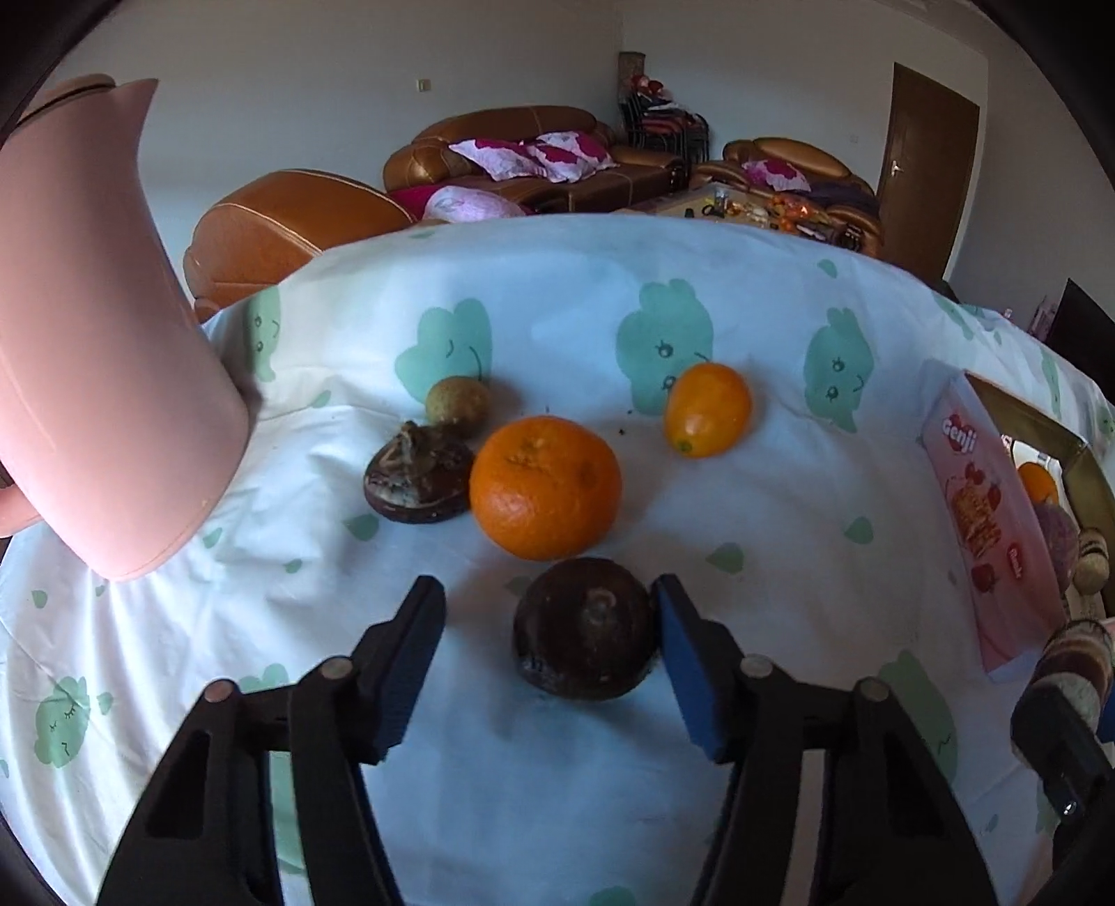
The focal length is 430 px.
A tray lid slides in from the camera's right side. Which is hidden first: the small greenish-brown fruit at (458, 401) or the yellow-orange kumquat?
The yellow-orange kumquat.
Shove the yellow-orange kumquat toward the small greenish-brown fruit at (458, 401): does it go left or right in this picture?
Left.
